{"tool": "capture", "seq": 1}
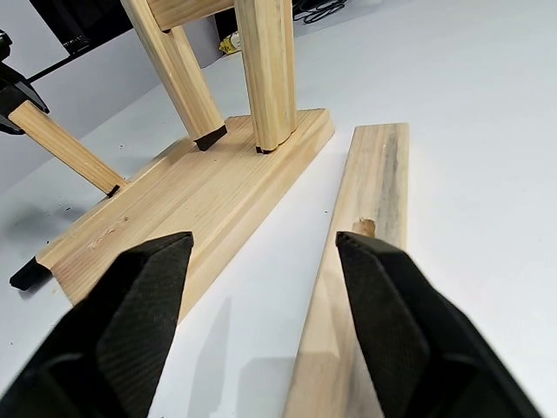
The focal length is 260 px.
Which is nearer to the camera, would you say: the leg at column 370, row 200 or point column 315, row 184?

leg at column 370, row 200

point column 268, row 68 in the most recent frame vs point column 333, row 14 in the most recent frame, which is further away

point column 333, row 14 in the most recent frame

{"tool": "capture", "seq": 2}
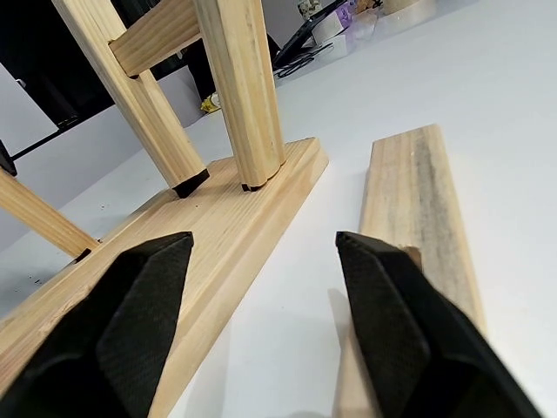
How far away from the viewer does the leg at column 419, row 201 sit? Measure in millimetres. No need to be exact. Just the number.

125

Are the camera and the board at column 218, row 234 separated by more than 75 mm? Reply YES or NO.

YES

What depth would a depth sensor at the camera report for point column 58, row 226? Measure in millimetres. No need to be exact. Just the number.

242

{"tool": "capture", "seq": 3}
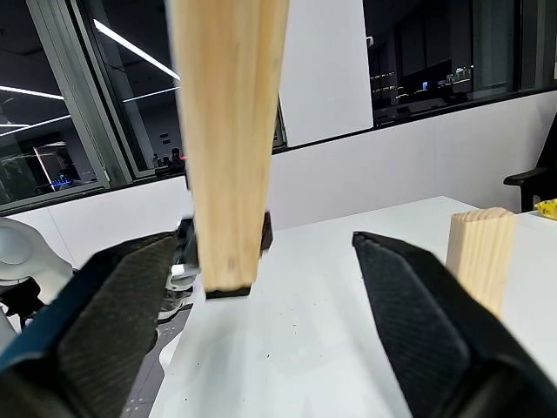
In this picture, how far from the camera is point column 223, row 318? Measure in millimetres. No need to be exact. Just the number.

529

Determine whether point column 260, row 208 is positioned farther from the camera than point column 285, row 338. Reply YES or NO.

NO

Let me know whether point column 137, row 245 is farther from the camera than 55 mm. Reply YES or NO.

YES

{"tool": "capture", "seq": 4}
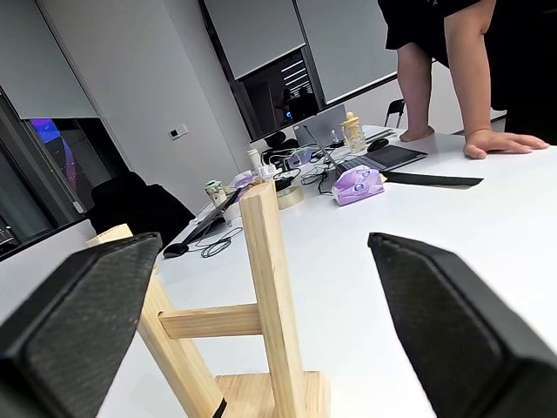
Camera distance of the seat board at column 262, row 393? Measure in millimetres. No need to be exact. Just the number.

267

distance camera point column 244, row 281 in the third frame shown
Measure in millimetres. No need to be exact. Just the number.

133

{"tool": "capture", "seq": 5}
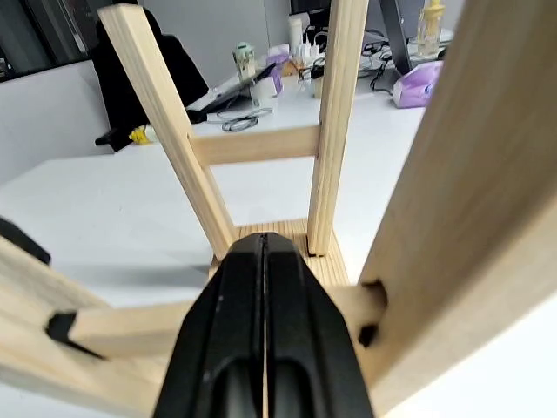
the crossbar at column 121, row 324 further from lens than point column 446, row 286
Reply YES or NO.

YES

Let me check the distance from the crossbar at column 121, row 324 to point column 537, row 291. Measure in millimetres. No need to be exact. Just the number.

120

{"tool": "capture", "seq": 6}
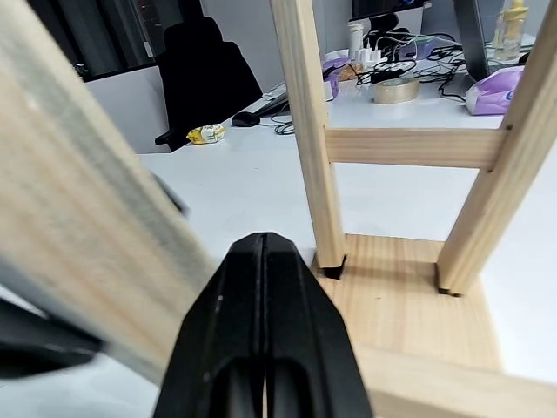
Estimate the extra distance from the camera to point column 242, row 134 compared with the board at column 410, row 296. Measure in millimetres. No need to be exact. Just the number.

539

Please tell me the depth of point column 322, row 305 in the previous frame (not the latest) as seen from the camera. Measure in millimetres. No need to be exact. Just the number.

64

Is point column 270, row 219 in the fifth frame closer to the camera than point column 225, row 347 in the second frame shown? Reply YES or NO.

NO

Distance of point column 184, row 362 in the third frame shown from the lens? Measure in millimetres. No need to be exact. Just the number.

441

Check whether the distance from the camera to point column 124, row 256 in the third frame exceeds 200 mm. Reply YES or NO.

NO

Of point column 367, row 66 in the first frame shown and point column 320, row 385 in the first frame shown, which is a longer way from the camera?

point column 367, row 66 in the first frame shown

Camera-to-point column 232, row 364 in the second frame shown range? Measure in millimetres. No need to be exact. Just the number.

119

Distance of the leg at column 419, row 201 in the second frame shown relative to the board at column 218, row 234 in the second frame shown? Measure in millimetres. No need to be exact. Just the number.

111

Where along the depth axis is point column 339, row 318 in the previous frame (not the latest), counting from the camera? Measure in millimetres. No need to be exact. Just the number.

62

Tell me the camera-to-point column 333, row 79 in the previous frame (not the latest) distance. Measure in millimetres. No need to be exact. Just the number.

176

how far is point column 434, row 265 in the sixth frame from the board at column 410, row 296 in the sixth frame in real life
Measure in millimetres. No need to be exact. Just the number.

46

